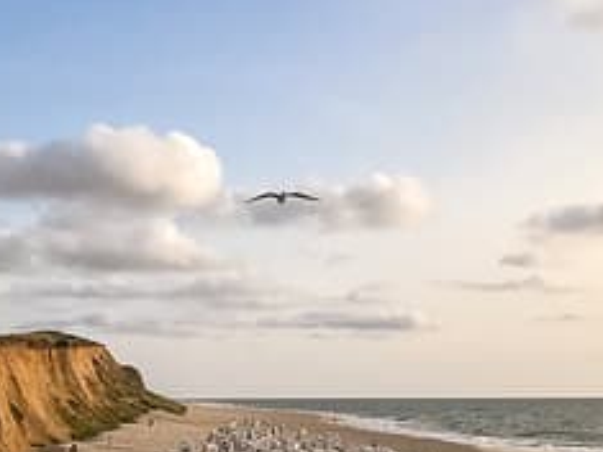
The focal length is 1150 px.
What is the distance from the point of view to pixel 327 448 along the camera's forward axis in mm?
56601

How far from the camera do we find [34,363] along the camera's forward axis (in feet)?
249

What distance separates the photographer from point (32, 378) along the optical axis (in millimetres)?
72117

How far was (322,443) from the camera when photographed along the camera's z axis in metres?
62.7
